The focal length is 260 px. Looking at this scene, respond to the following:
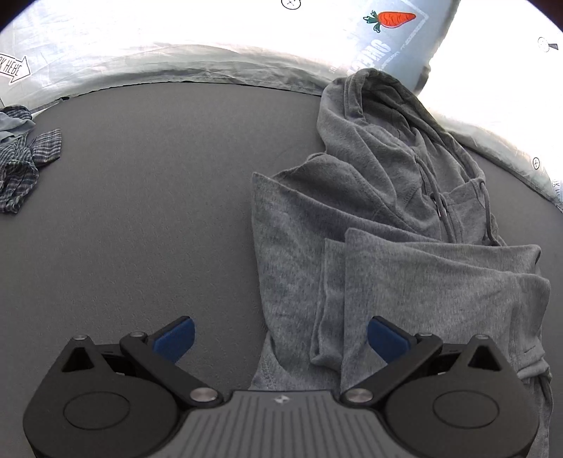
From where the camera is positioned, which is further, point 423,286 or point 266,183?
point 266,183

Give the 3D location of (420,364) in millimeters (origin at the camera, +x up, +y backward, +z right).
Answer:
(-35, -72, 45)

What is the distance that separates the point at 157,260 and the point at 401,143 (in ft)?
0.88

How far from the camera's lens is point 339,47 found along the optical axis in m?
0.30

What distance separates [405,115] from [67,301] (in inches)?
18.79

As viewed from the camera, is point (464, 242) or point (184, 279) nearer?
point (184, 279)

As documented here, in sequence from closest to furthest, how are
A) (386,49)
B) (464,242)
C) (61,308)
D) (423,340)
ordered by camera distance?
(423,340) < (61,308) < (464,242) < (386,49)

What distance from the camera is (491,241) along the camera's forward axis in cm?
22.6

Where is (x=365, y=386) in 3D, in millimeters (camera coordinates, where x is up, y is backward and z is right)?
(-36, -64, 23)

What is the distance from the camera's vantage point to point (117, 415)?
0.04m

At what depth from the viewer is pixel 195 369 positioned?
16.1cm

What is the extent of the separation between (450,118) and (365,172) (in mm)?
290

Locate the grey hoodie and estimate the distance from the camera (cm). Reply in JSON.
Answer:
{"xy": [387, 254], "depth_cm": 17.7}

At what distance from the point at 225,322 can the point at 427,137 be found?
375 mm

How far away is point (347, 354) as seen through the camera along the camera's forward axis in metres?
0.16

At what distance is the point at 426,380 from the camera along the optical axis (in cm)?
6.0

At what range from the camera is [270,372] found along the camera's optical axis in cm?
15.4

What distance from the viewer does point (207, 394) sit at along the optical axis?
0.199 ft
